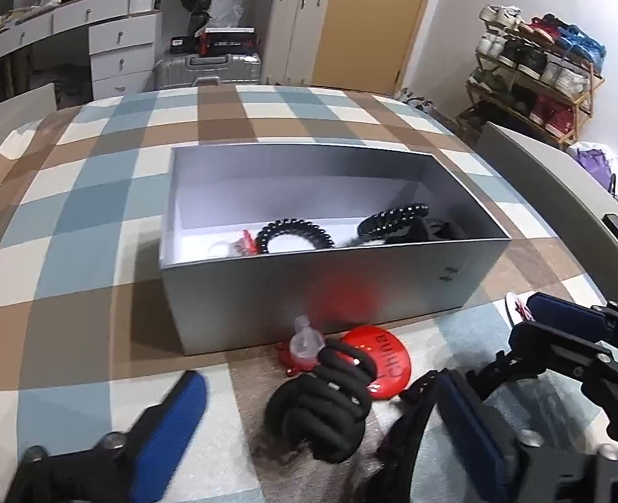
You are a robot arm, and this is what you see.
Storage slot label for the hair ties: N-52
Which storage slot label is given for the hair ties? N-52
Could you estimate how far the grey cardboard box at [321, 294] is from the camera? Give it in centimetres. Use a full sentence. Relative to the camera, the grey cardboard box at [321, 294] sits at a depth of 14.1 centimeters.
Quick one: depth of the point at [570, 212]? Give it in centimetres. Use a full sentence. The image puts the point at [570, 212] at a depth of 33.4 centimeters.
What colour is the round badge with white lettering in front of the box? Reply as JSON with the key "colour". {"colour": "red"}
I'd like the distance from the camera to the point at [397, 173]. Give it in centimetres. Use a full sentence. The point at [397, 173] lies at roughly 22.5 centimeters from the camera.
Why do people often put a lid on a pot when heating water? A lid keeps heat in, so the water boils sooner.
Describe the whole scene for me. A table with a checked cloth holds a rectangular box with coiled hair ties inside and some small items in front of it. Parts of a gripper show along the bottom and right edges. Behind the table are white drawers, a suitcase and a rack of shoes.
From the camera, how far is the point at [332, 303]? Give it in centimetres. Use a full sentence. The camera depth at the point at [332, 303] is 14.9 centimeters.
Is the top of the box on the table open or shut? Open at the top
